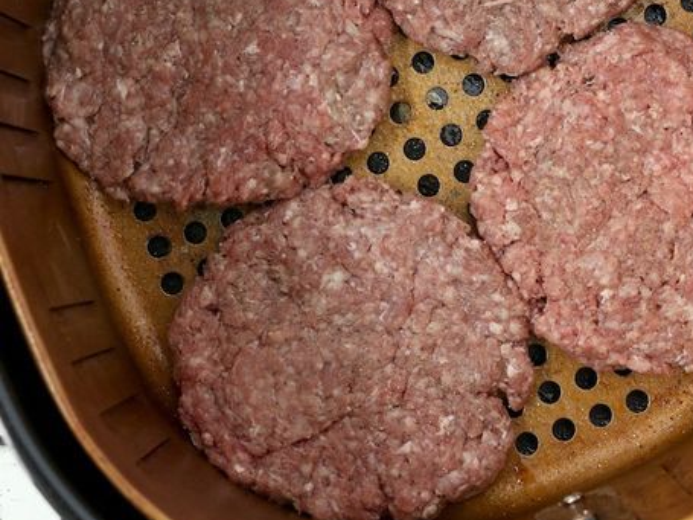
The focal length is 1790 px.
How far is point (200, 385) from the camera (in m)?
0.516
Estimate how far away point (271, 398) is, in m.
0.515
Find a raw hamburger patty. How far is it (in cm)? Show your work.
Location: (352, 356)
Endpoints: (178, 310), (523, 401)
Apparent span = sqrt((523 - 178)^2 + (401 - 310)^2) = 357 px
Actual span: about 10.3 cm
Distance = focal length * actual span / apparent span = 1790 * 10.3 / 357 = 51.6 cm
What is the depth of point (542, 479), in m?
0.531
